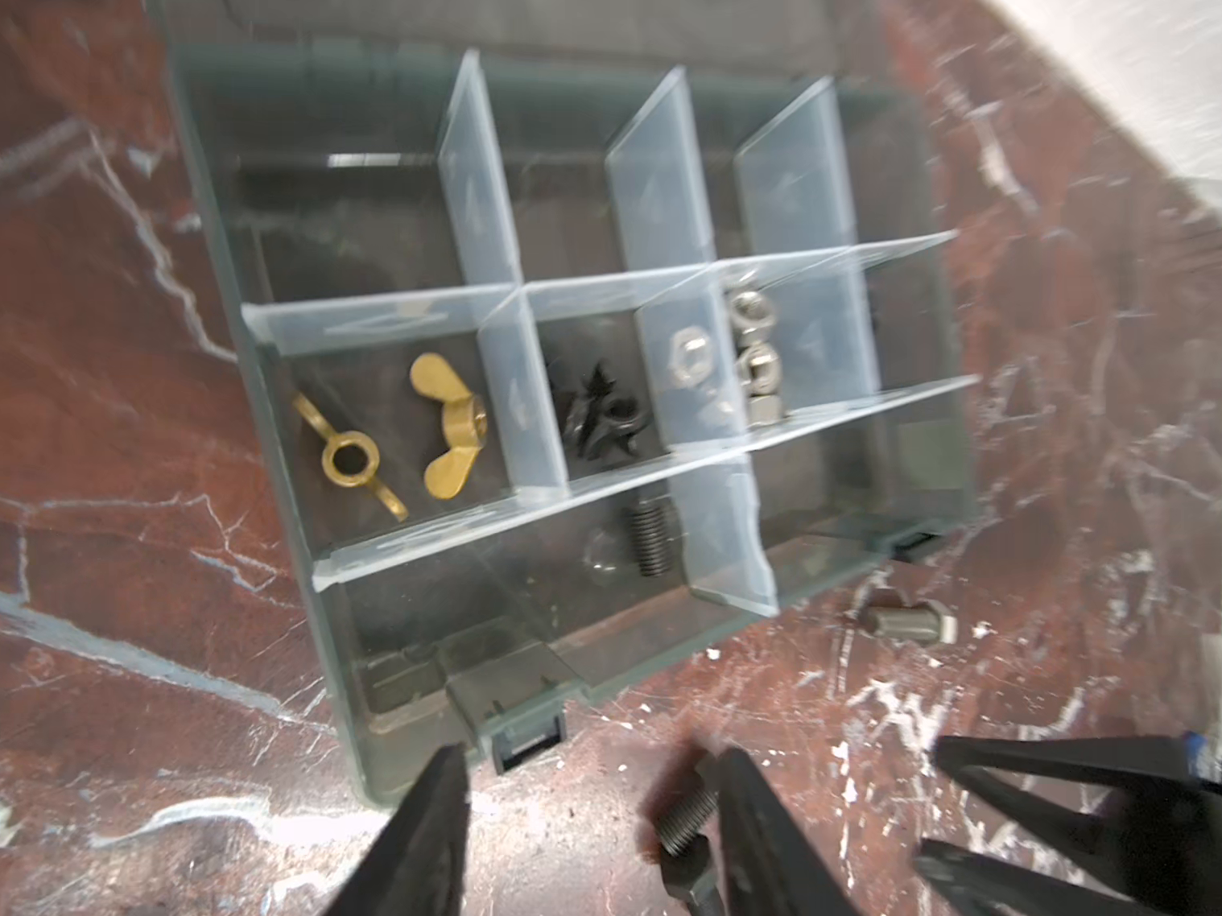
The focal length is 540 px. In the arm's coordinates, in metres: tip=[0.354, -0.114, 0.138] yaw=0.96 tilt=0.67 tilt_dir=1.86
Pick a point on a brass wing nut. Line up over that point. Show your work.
Brass wing nut: pixel (434, 379)
Spot straight below the gripper: (447, 629)
Offset right in the image ≈ -0.008 m
Offset up in the image ≈ 0.087 m
Image right, in the arm's axes = (cos(yaw), sin(yaw)) = (cos(0.96), sin(0.96)) = (0.574, 0.819)
Image up, in the arm's axes = (-sin(yaw), cos(yaw)) = (-0.819, 0.574)
Move = offset right × image right + offset up × image up = -0.008 × (0.574, 0.819) + 0.087 × (-0.819, 0.574) = (-0.076, 0.043) m
New position = tip + move = (0.354, -0.114) + (-0.076, 0.043) = (0.278, -0.071) m
Distance to move = √((-0.076)² + 0.043²) = 0.087 m
Lined up before moving (within 0.02 m)? 0.087 ≥ 0.02, so no
